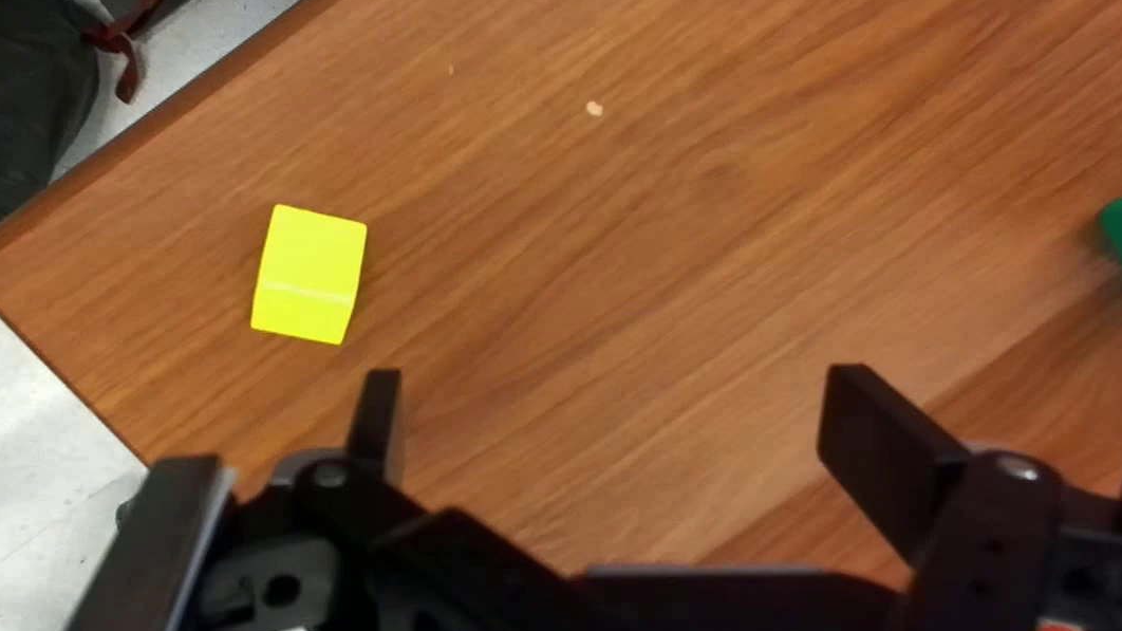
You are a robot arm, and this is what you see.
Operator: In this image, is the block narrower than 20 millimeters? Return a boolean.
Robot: false
